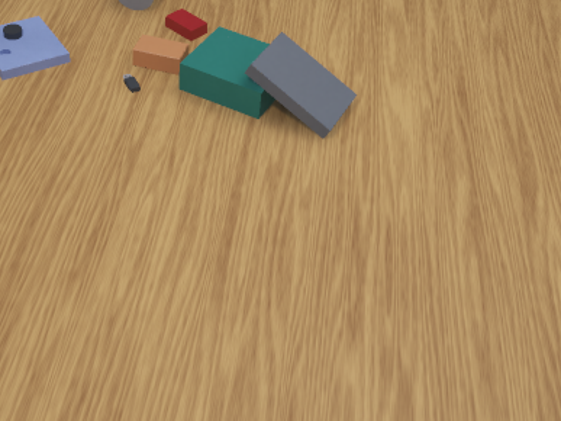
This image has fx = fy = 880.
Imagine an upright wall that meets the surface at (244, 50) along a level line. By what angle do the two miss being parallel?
90 deg.

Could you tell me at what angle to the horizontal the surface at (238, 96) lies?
90 deg.

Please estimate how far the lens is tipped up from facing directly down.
46 deg.

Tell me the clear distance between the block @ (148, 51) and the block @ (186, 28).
3 cm.

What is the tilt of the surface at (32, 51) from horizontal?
0 deg.

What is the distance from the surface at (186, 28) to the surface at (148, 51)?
7 cm.

